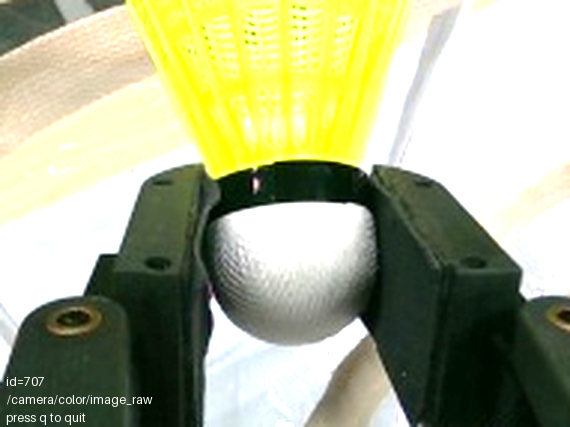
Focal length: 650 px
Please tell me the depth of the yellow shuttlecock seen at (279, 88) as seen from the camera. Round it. approx. 9cm
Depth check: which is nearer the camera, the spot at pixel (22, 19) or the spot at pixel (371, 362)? the spot at pixel (371, 362)
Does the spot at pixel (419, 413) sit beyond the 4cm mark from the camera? yes
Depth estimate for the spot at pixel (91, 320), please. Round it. approx. 7cm
